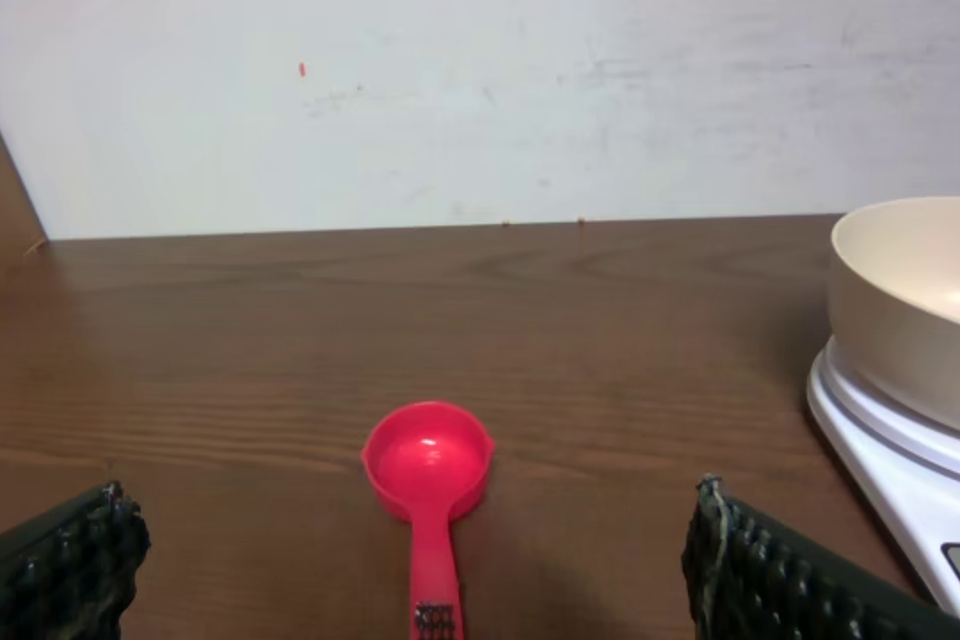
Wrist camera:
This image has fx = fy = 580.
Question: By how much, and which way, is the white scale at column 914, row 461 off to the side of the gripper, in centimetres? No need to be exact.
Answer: right: 23 centimetres

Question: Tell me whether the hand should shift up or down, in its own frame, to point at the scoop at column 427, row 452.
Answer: down

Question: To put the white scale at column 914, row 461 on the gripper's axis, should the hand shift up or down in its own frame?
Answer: down

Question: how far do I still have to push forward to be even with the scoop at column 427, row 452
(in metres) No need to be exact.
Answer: ~0.18 metres

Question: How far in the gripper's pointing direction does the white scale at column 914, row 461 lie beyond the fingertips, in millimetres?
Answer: ~141 millimetres

